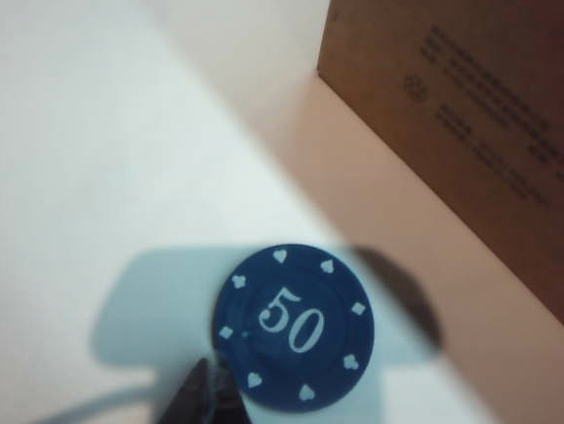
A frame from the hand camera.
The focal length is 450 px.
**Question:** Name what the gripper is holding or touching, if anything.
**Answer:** A round poker chip

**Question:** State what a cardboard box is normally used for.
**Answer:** It is normally used for packing, storing or shipping things.

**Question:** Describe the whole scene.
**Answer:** A dark blue poker chip with white card suit symbols and a number on it is at the dark gripper tip near the bottom of the view. A brown cardboard box with blurry printed text is at the upper right. The surface behind is pale, with a shadow around the chip and a pinkish-brown shaded area beside the box.

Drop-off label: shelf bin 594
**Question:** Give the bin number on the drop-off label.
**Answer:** The bin number is 594.

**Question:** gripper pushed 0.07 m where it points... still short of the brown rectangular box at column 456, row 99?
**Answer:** No.

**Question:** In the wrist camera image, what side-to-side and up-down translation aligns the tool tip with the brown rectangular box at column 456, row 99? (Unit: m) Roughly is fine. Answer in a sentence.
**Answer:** Adjust 0.05 m to the right and 0.05 m up.

